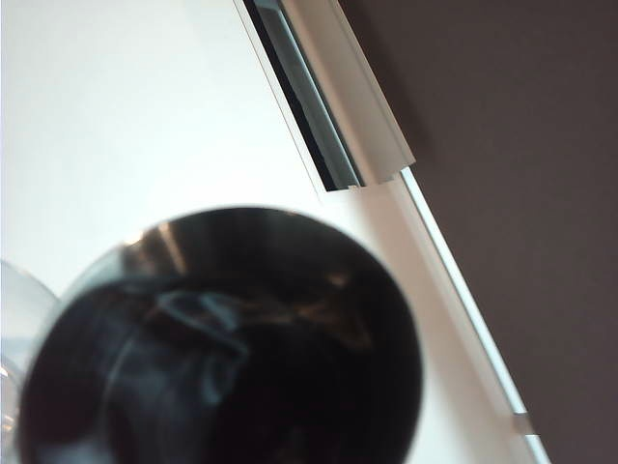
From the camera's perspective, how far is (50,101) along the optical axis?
336 mm

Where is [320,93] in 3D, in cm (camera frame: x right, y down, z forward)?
(0.7, -17.0, 54.4)

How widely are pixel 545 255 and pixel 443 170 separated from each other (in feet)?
0.46

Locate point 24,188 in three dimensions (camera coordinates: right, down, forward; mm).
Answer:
(-197, -29, 300)

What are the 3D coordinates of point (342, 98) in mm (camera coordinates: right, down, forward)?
(35, -166, 552)

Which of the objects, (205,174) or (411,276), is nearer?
(205,174)

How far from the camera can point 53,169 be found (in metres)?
0.32

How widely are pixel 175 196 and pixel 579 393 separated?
0.43 metres

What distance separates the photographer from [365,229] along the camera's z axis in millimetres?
489

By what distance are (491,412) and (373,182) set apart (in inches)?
11.48

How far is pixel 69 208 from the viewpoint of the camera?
31.2cm

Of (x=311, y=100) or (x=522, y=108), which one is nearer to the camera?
(x=522, y=108)

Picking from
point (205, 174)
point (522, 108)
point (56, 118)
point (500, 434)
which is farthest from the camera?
point (500, 434)

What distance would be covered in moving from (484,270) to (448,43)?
0.25m

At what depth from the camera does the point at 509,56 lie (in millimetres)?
430

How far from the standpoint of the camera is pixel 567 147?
0.41m

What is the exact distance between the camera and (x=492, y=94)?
44.8 centimetres

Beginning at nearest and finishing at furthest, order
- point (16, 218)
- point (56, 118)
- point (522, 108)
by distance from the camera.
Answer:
point (16, 218) < point (56, 118) < point (522, 108)

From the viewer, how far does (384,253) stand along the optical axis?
492 mm

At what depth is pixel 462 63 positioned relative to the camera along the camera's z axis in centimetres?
46.5

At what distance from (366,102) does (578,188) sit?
0.25 metres

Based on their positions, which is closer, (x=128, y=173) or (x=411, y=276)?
(x=128, y=173)

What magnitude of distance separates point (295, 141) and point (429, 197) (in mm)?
177
